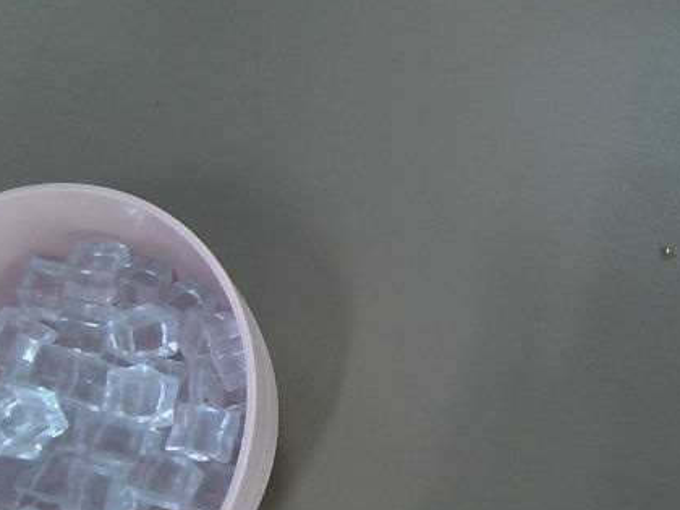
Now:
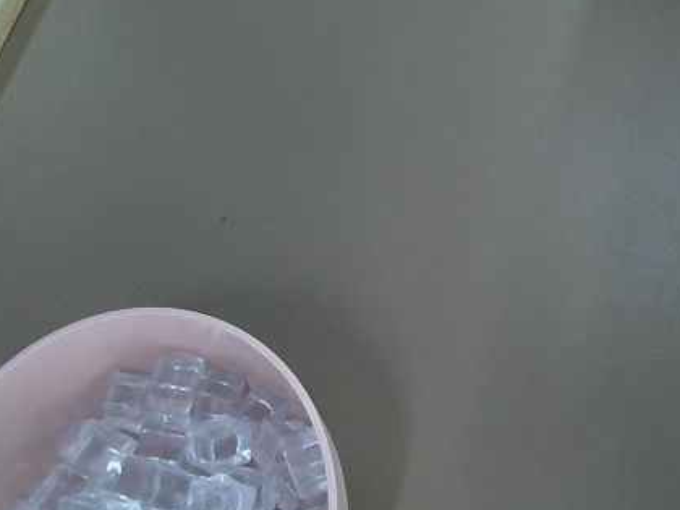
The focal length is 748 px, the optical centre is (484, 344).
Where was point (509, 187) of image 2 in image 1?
[462, 70]
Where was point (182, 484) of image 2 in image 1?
[101, 375]
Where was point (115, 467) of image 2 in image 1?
[30, 356]
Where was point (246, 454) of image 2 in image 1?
[173, 346]
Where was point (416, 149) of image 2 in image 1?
[364, 30]
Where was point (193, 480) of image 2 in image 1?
[111, 369]
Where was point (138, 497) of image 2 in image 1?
[55, 388]
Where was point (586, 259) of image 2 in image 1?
[542, 149]
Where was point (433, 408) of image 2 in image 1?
[376, 305]
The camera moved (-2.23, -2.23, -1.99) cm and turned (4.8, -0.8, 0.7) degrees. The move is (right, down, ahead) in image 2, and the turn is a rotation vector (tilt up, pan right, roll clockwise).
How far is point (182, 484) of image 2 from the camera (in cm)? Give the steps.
Same point in image 1: (101, 375)
Lens distortion: small
Without the rotation = (101, 375) rotated by (-4.8, 0.8, -0.7) degrees = (112, 442)
Parallax in x = 112 − 182 = -70 px
Pixels from centre = 112 − 484 = -372 px
Depth = (focal length × move right − pixels from centre × move ahead) / parallax = (748 × (-2.23) − (-372) × (-1.99)) / (-70) = (-1668.04 − 740.28) / (-70) = -2408.32 / (-70) = 34.4 cm
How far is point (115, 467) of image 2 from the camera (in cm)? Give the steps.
Same point in image 1: (30, 356)
Lens distortion: small
Without the rotation = (30, 356) rotated by (-4.8, 0.8, -0.7) degrees = (42, 424)
Parallax in x = 42 − 115 = -73 px
Pixels from centre = 42 − 484 = -442 px
Depth = (focal length × move right − pixels from centre × move ahead) / parallax = (748 × (-2.23) − (-442) × (-1.99)) / (-73) = (-1668.04 − 879.58) / (-73) = -2547.62 / (-73) = 34.9 cm
